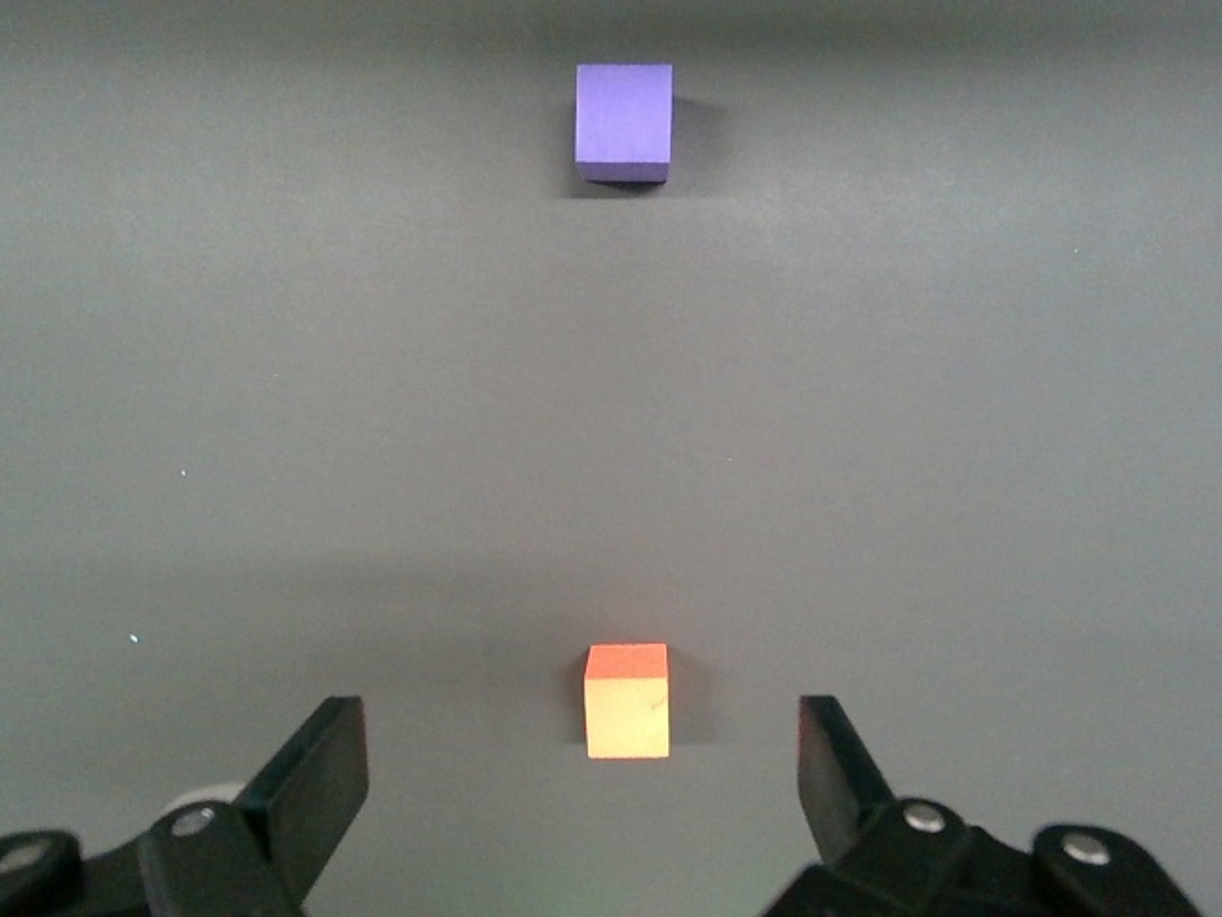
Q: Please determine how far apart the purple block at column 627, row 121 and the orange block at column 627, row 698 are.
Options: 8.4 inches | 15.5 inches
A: 15.5 inches
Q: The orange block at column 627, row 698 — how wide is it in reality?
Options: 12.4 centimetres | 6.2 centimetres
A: 6.2 centimetres
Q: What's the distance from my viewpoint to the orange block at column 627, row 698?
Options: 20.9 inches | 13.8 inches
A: 20.9 inches
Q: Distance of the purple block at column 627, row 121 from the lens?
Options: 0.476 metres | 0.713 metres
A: 0.476 metres
